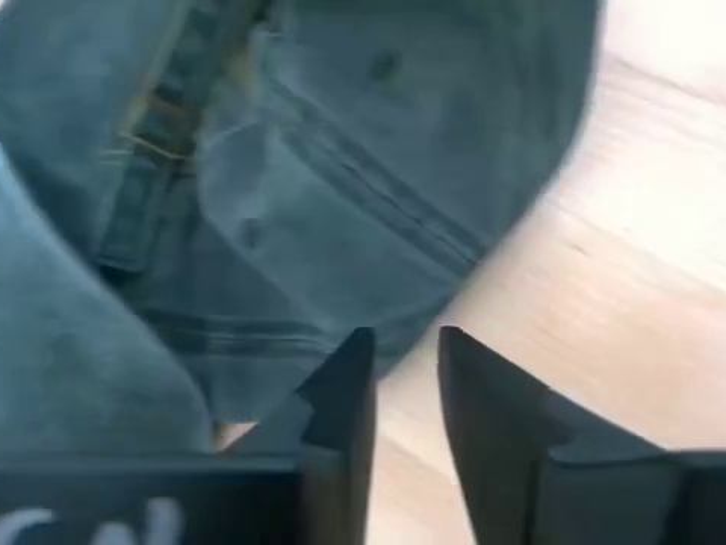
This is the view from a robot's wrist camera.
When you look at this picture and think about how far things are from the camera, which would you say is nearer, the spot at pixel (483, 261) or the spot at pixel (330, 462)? The spot at pixel (330, 462).
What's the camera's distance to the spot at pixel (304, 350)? Approx. 6.5 in.
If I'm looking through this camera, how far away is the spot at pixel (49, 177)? Approx. 7.0 in.
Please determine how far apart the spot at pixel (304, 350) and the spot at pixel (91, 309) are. Approx. 2.7 in.
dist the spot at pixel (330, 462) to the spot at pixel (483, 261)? Approx. 4.7 in.
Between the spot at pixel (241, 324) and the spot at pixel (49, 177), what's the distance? Approx. 3.6 in.
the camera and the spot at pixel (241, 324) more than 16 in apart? No.
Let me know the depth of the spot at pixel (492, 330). Approx. 6.3 in.
